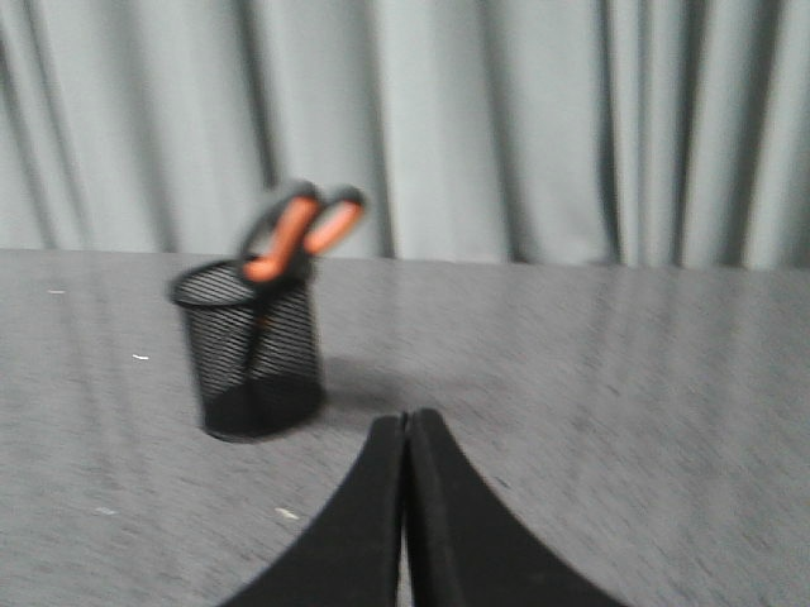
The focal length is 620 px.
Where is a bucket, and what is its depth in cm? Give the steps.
Location: (252, 354)
Edges: (193, 360), (313, 331)
Apparent span = sqrt((313 - 193)^2 + (360 - 331)^2) = 123 px
Physical span: about 7.3 cm
Distance from the camera = focal length * physical span / apparent span = 620 * 7.3 / 123 = 36.8 cm
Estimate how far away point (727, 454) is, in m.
0.34
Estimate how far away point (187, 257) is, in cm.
75.5
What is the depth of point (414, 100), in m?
0.62
